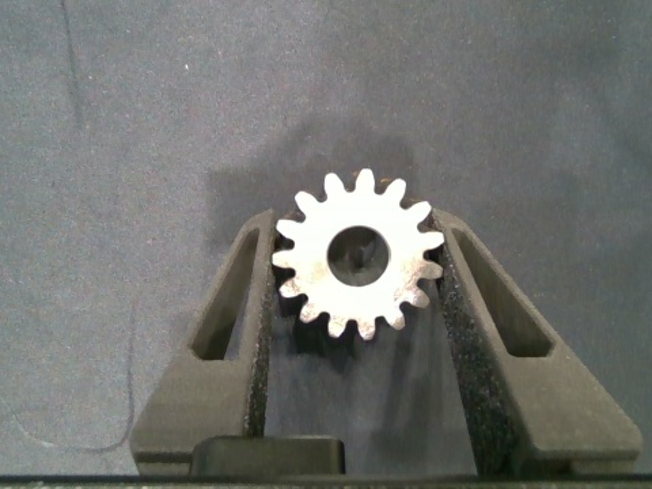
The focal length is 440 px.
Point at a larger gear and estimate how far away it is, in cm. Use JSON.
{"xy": [356, 209], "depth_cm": 10.9}
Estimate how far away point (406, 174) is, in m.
0.130
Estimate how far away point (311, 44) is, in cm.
12.6
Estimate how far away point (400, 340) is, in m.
0.136
